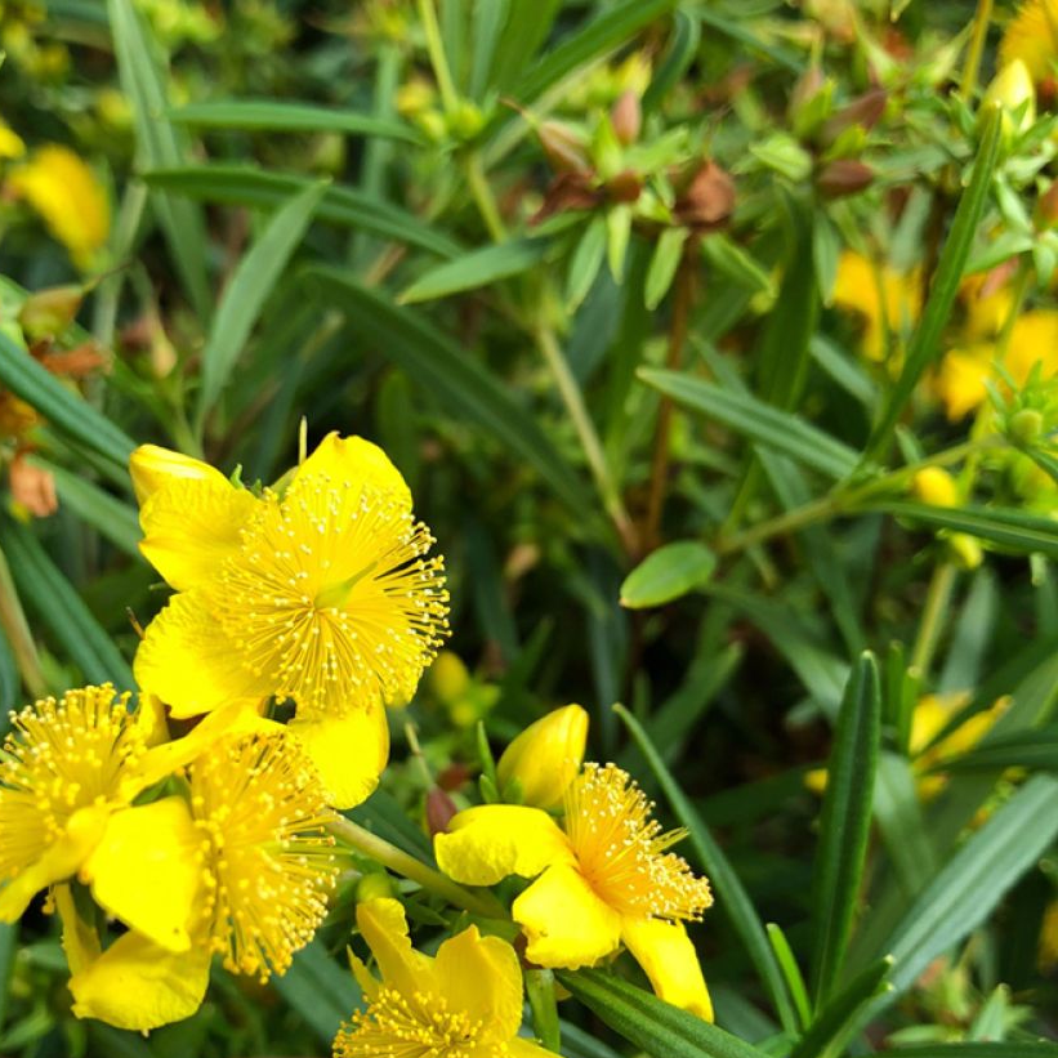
Estimate how far from the lens the green stem at pixel x=414, y=869 is. Give it in millimetres. Leave out the unit. -> 181
Estimate how far from the lens the yellow petal at pixel x=151, y=871 is. Give it in millimetres. Leave out the unit. -> 167
Estimate how far from the lens the hypericum flower at pixel x=293, y=598 is. Give it in millimetres. Leave out the unit. -> 185
Estimate how far from the lens the surface at x=351, y=693 is. Give it in millimetres. Leave out the unit. -> 184
Estimate how far from the lens the surface at x=940, y=986 is. Give it in millimetres. Leave out the unit. -> 238
